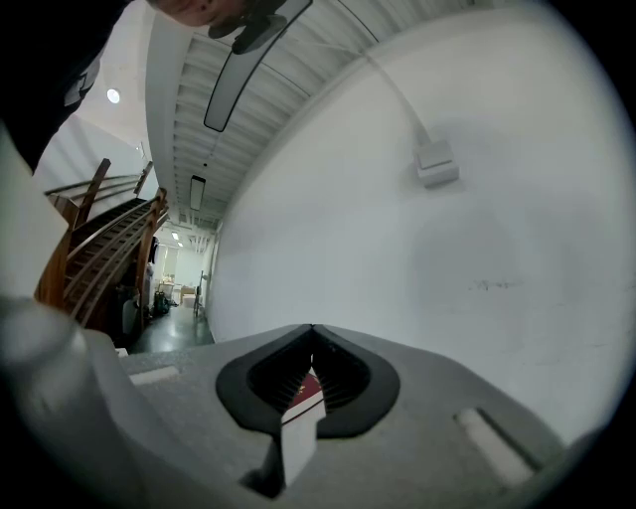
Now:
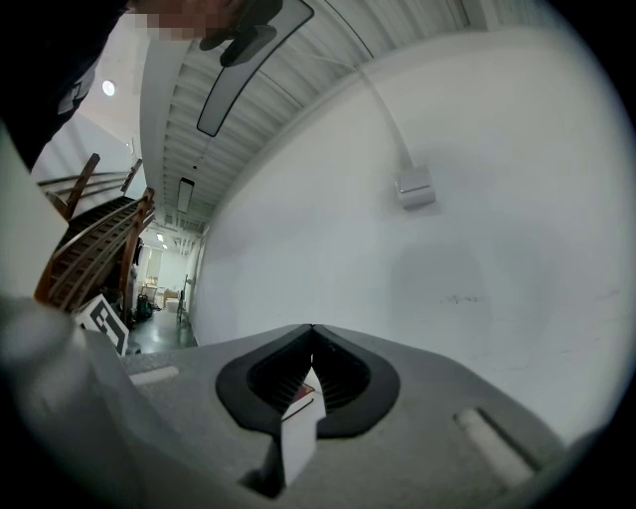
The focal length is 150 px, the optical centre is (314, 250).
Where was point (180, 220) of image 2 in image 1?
[194, 218]
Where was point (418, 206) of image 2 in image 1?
[441, 184]
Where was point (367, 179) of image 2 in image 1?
[382, 159]
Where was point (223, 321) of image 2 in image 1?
[237, 314]
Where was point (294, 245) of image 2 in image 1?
[307, 233]
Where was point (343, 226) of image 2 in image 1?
[359, 210]
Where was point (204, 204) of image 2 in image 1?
[216, 201]
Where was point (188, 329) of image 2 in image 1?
[204, 324]
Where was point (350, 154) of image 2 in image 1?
[362, 136]
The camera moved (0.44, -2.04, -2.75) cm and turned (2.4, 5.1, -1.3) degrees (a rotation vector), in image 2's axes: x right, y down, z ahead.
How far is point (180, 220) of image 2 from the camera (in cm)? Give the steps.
In image 1: (194, 218)
Lens distortion: too large to triangulate
Depth by eye ≈ 289.8 cm
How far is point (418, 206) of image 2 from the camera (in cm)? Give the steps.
In image 1: (441, 184)
Lens distortion: too large to triangulate
Depth by eye ≈ 31.0 cm
